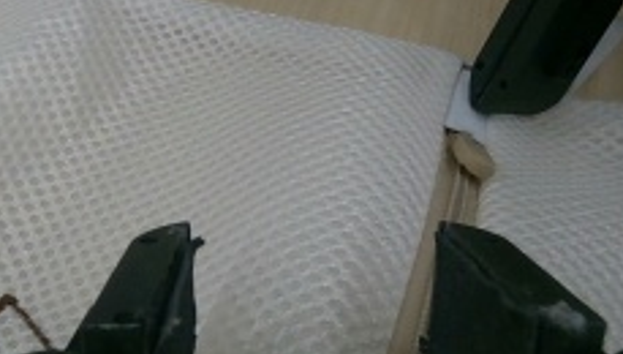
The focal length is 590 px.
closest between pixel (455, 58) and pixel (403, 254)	pixel (403, 254)
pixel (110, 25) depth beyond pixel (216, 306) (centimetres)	5.5
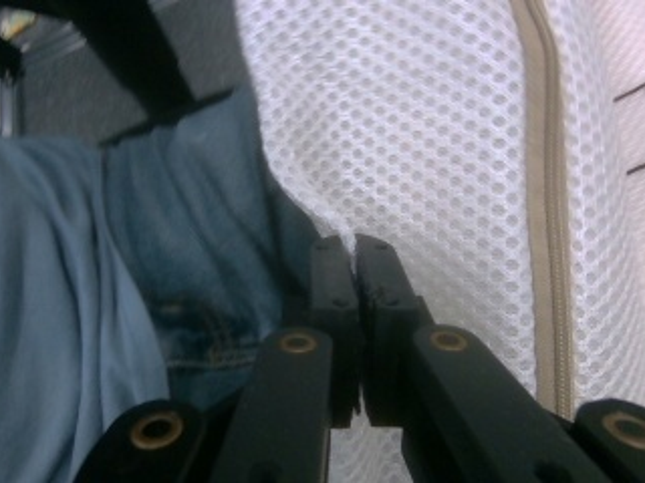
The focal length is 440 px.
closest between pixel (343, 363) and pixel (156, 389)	pixel (343, 363)
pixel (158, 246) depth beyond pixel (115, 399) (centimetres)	4.1
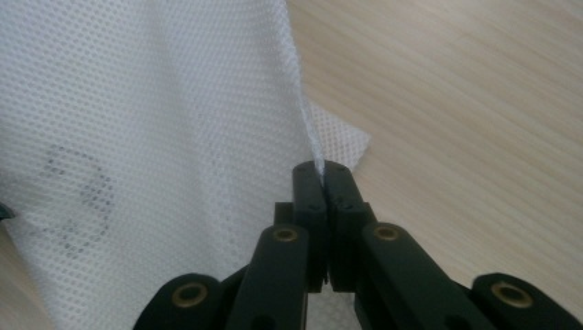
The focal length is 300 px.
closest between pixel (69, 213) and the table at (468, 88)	pixel (69, 213)
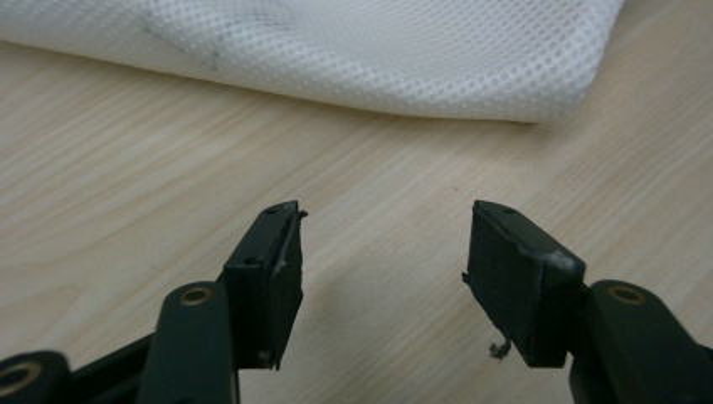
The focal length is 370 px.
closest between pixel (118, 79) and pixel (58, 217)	pixel (58, 217)
